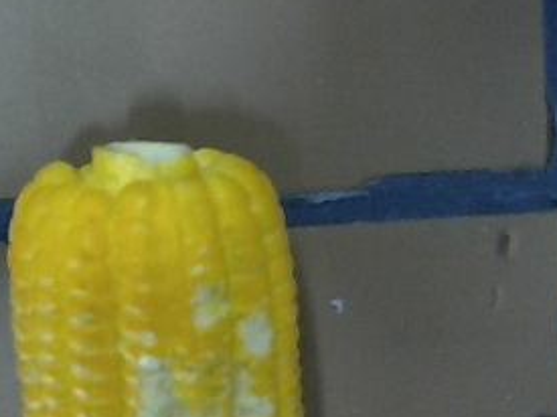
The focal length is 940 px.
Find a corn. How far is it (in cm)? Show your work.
Pixel: (150, 266)
Opposite edges: (21, 376), (298, 361)
Size in the image = sqrt((298 - 21)**2 + (376 - 361)**2) = 277 px
Physical size ~ 4.9 cm
Depth = focal length * physical size / size in the image = 940 * 4.9 / 277 = 16.6 cm
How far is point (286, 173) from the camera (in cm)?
19.5
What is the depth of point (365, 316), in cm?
19.9
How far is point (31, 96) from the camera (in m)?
0.193
